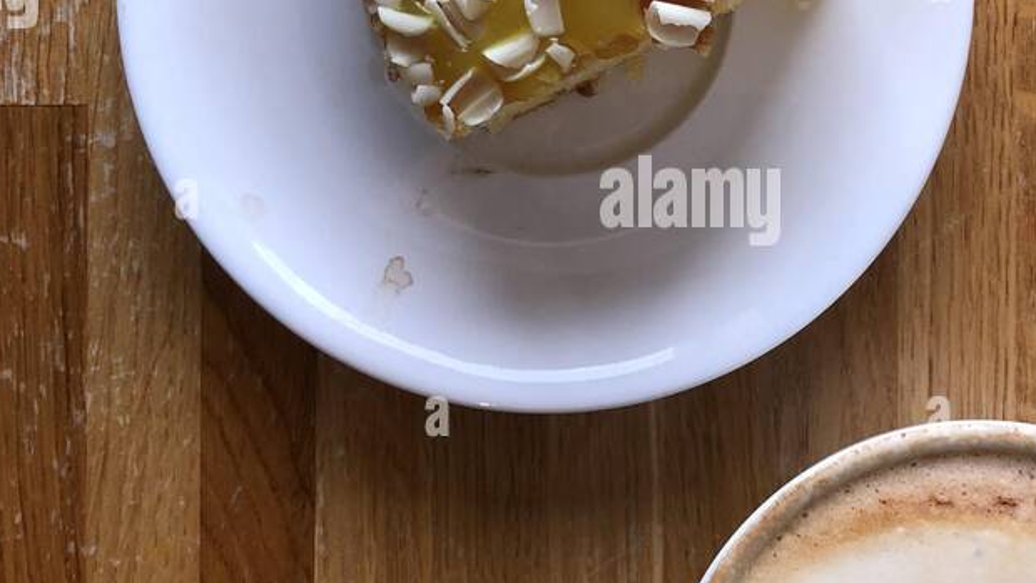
1. From where this photo was taken, how far away is the white saucer in millimetres? Format: JSON
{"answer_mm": 421}
